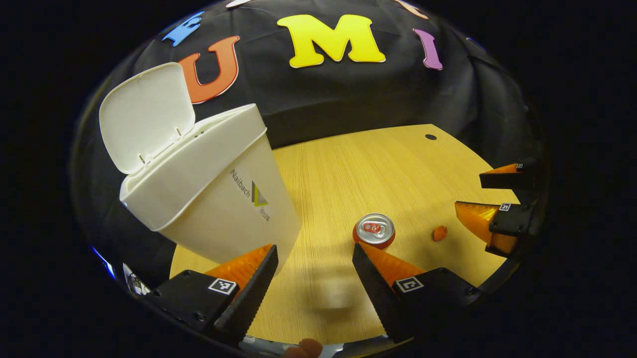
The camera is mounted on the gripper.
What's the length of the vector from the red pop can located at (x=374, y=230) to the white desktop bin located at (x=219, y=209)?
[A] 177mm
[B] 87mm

[A]

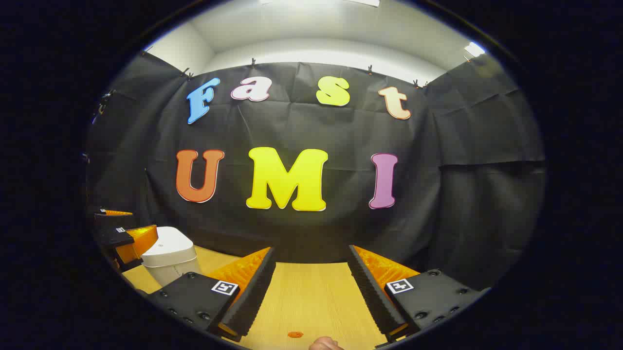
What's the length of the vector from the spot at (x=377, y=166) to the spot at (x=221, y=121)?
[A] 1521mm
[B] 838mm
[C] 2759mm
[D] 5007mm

[B]

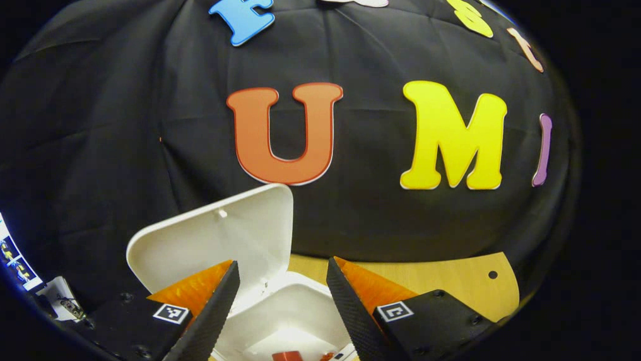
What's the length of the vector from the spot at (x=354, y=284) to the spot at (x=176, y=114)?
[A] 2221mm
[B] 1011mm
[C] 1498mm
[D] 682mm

[D]

